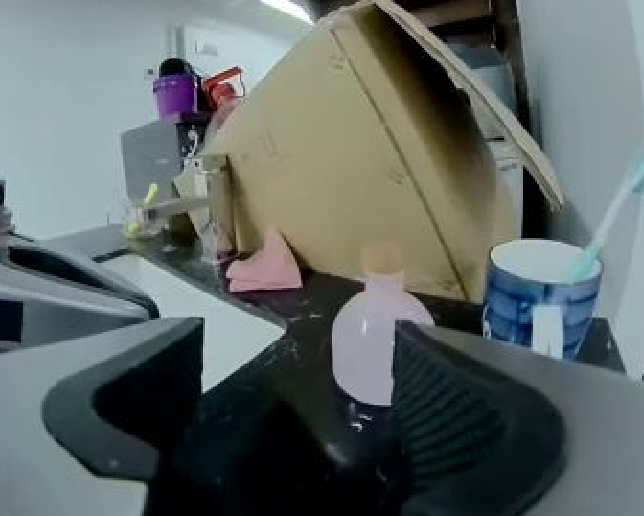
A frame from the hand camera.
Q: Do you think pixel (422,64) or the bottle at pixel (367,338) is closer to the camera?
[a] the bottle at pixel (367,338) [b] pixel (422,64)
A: [a]
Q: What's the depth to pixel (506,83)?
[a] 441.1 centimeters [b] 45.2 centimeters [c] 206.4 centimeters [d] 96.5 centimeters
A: [d]
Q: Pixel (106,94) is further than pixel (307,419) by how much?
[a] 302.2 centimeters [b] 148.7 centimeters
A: [b]
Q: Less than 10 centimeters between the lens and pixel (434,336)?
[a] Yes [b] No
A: [a]
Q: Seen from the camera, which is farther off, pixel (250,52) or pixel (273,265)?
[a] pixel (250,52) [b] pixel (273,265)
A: [a]
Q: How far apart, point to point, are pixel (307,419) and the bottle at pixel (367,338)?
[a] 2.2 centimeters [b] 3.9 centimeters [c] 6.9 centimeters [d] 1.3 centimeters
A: [c]
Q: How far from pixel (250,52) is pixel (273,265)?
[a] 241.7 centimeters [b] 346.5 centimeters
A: [b]
